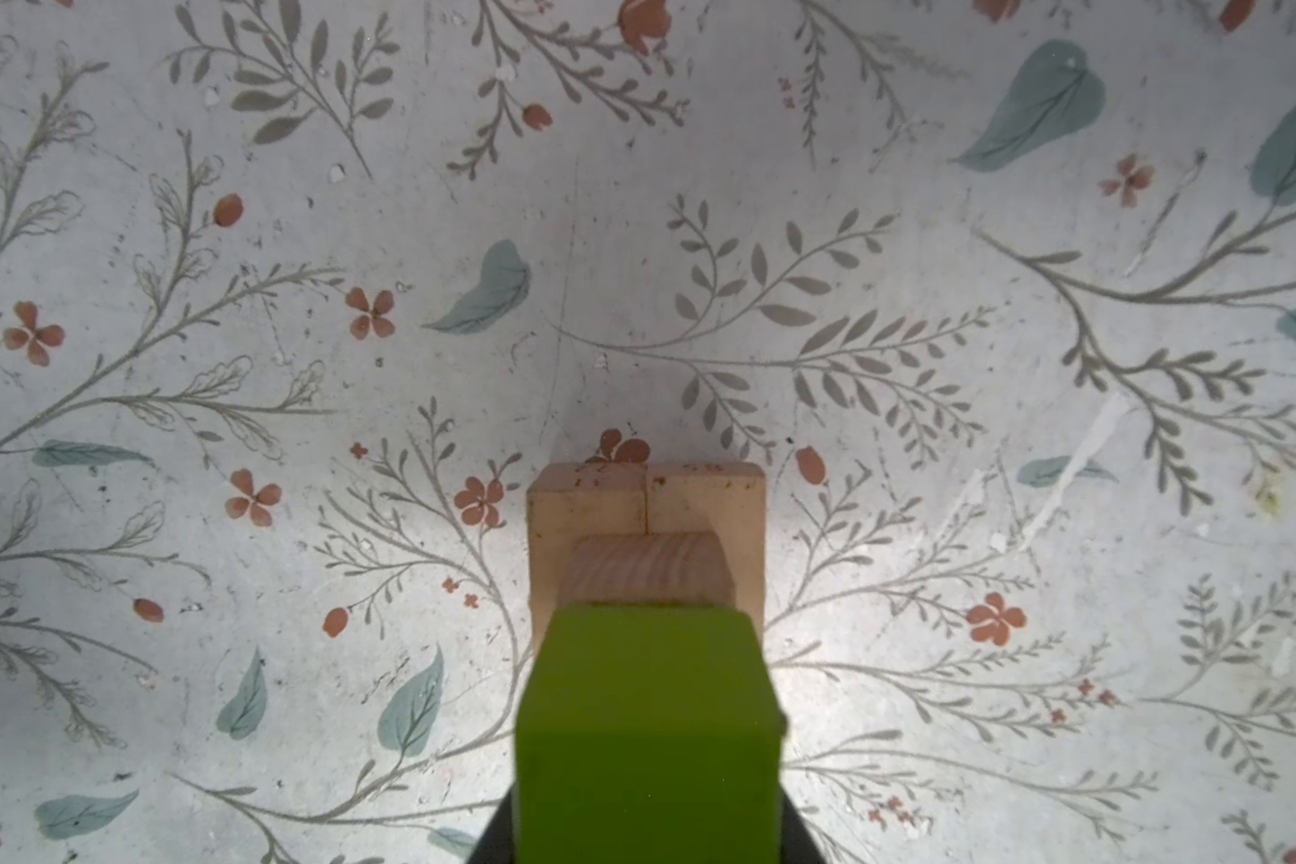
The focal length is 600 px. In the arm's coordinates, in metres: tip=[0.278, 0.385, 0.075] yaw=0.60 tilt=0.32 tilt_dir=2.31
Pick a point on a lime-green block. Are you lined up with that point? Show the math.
Lime-green block: at (647, 735)
Going straight down, the gripper lands at: (642, 811)
Offset right in the picture ≈ 0.001 m
Offset up in the picture ≈ 0.028 m
Picture right, in the arm's axes = (cos(yaw), sin(yaw)) = (cos(0.60), sin(0.60)) = (0.825, 0.565)
Picture up, in the arm's axes = (-sin(yaw), cos(yaw)) = (-0.565, 0.825)
Move = offset right × picture right + offset up × picture up = 0.001 × (0.825, 0.565) + 0.028 × (-0.565, 0.825) = (-0.015, 0.024) m
Target = tip + move = (0.278, 0.385) + (-0.015, 0.024) = (0.263, 0.409) m
Length of the move = √((-0.015)² + 0.024²) = 0.028 m
Lined up (within 0.02 m)? 0.028 ≥ 0.02, so no
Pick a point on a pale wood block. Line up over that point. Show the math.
Pale wood block: at (707, 496)
Going straight down, the gripper lands at: (642, 811)
Offset right in the picture ≈ 0.012 m
Offset up in the picture ≈ 0.040 m
Picture right, in the arm's axes = (cos(yaw), sin(yaw)) = (cos(0.60), sin(0.60)) = (0.825, 0.565)
Picture up, in the arm's axes = (-sin(yaw), cos(yaw)) = (-0.565, 0.825)
Move = offset right × picture right + offset up × picture up = 0.012 × (0.825, 0.565) + 0.040 × (-0.565, 0.825) = (-0.013, 0.040) m
Target = tip + move = (0.278, 0.385) + (-0.013, 0.040) = (0.265, 0.425) m
Length of the move = √((-0.013)² + 0.040²) = 0.042 m
Lined up already (within 0.02 m)? 0.042 ≥ 0.02, so no
